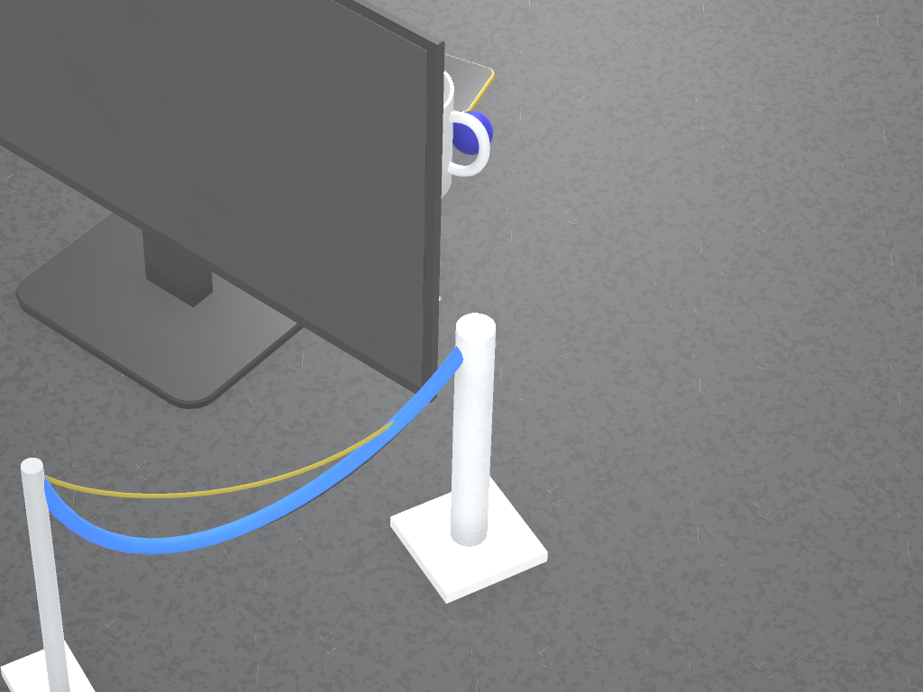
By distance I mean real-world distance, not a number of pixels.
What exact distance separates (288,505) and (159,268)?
0.396 metres

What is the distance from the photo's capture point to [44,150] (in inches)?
97.15

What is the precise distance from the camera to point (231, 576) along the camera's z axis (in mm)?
2279

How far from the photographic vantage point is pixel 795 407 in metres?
2.420

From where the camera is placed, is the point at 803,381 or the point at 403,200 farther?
the point at 803,381

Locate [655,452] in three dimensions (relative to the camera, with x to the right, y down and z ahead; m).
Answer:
(0.160, 0.088, 2.381)

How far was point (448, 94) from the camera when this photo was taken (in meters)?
2.556

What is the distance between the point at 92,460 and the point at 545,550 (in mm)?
381

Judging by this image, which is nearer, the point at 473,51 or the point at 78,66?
the point at 78,66

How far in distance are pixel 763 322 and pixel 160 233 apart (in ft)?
1.707

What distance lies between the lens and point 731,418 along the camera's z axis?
2.410 metres

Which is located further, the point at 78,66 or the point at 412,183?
the point at 78,66

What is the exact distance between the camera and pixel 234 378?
2.419 meters

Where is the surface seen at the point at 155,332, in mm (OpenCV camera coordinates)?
(-259, -11, 2452)

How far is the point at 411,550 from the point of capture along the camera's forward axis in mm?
2291

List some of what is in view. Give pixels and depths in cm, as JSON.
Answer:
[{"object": "monitor", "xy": [233, 181], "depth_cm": 230.8}]

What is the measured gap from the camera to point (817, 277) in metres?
2.532

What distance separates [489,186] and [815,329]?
0.329 metres
